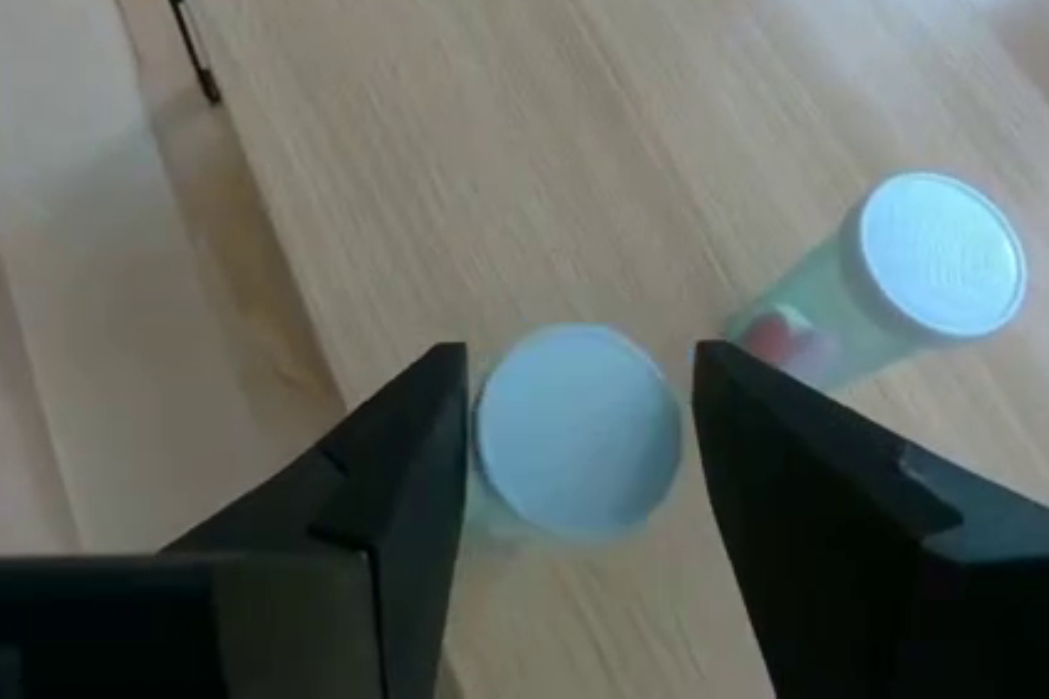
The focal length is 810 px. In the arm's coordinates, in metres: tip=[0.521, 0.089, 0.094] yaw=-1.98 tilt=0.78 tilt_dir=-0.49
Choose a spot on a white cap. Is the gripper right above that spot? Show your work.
White cap: at (579, 425)
Where the gripper would land: (601, 383)
Offset right in the image ~ -0.004 m
Offset up in the image ~ -0.007 m
Image right, in the arm's axes = (cos(yaw), sin(yaw)) = (cos(-1.98), sin(-1.98)) = (-0.398, -0.917)
Image up, in the arm's axes = (-sin(yaw), cos(yaw)) = (0.917, -0.398)
Move = offset right * image right + offset up * image up = -0.004 * (-0.398, -0.917) + (-0.007) * (0.917, -0.398) = (-0.005, 0.006) m
Target = tip + move = (0.521, 0.089) + (-0.005, 0.006) = (0.516, 0.095) m
Length of the move = sqrt((-0.005)**2 + 0.006**2) = 0.008 m
Lined up (within 0.02 m)? 0.008 < 0.02, so yes
